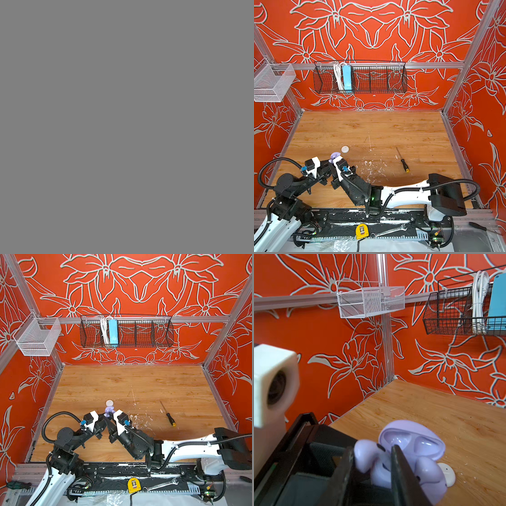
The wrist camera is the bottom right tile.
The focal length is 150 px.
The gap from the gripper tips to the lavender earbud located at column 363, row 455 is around 0.7 centimeters.
